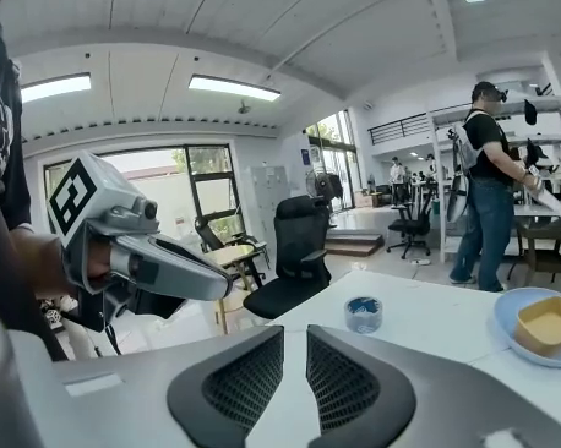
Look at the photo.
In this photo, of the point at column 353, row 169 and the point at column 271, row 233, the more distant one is the point at column 353, row 169.
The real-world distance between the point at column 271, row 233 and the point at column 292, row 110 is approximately 8 feet.
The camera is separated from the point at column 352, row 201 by 18 feet.
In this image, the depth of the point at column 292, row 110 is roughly 12 feet.
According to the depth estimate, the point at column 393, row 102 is 17 feet from the camera.
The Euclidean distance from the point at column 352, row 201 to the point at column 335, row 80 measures 12 feet.
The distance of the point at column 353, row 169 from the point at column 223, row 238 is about 14 feet.
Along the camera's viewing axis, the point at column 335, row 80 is 8 feet out.
